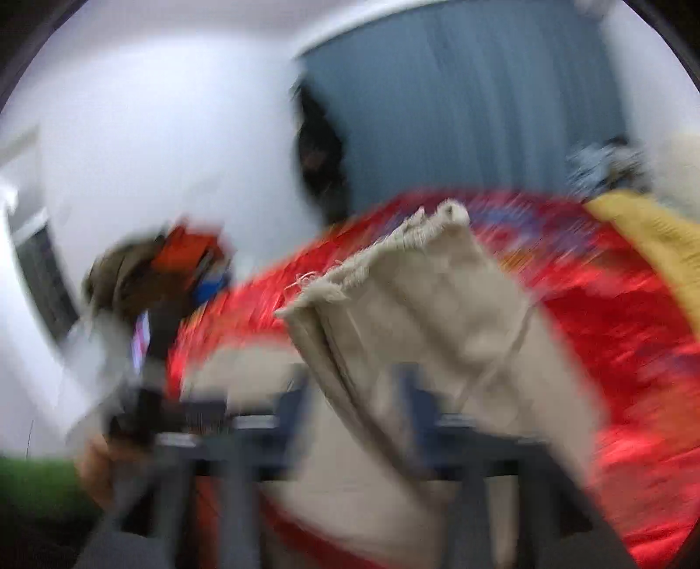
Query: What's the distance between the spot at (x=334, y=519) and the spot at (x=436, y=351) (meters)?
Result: approx 0.200 meters
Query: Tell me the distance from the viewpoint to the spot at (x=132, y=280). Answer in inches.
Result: The spot at (x=132, y=280) sits about 43.8 inches away.
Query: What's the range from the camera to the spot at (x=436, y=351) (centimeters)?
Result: It's about 12.7 centimeters away.
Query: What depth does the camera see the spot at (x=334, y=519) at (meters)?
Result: Approximately 0.189 meters.
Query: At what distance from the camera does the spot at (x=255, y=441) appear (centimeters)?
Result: Somewhere near 7.0 centimeters.
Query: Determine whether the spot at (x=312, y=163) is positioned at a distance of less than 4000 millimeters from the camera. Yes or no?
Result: Yes.
